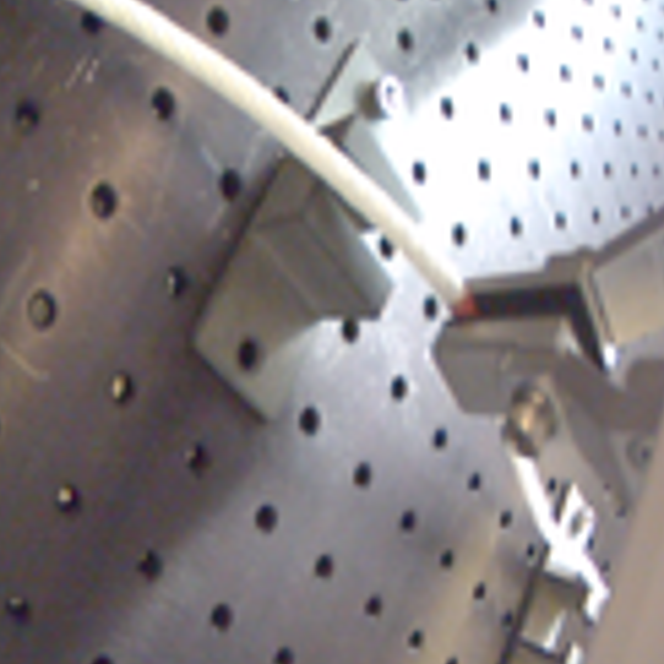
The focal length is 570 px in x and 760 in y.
### Tell me which of the point at (291,291) and the point at (73,530) is more distant from the lens.
The point at (291,291), I'd say.

### How far do you reckon the point at (650,68) is from the grey fixture block at (280,291) (mm)? Answer "NOT_FOUND" if you can't see it.
Roughly 284 millimetres in a straight line.

